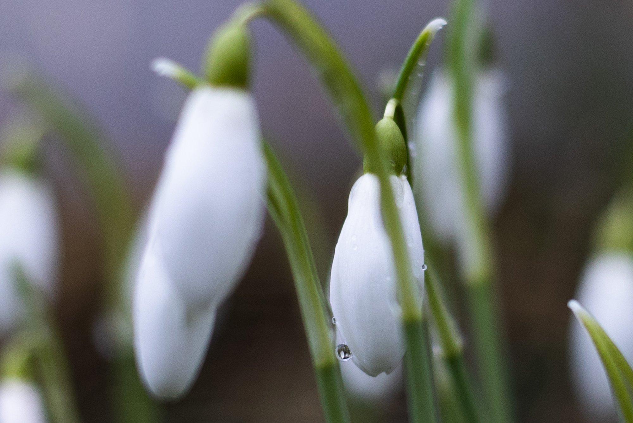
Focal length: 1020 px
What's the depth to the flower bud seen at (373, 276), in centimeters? I'd estimate 8.1 cm.
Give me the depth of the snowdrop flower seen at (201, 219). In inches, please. Its depth is about 2.8 in.
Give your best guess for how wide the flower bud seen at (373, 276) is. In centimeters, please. Close to 0.7 cm.
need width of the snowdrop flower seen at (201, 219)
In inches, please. I'd put it at 0.3 in.
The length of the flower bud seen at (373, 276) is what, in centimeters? Around 1.6 cm long.
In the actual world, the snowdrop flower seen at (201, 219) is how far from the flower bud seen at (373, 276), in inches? Around 0.6 in, point to point.
